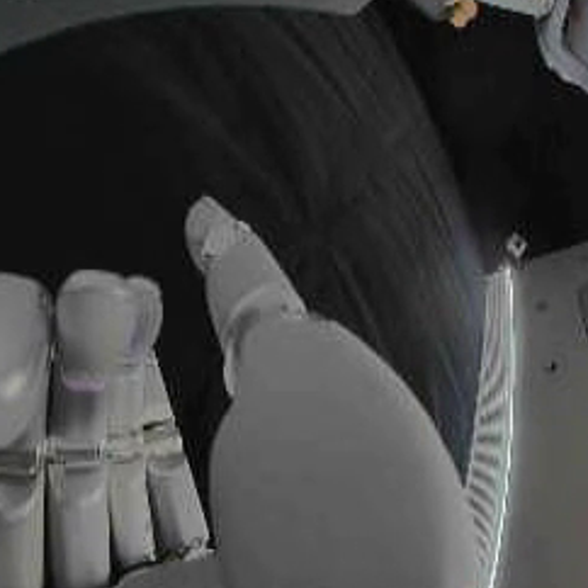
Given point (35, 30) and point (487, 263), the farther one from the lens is point (487, 263).
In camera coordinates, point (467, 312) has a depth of 2.35 meters.
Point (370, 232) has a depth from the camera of 1.41 meters.
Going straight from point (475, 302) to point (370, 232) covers 1.61 meters.
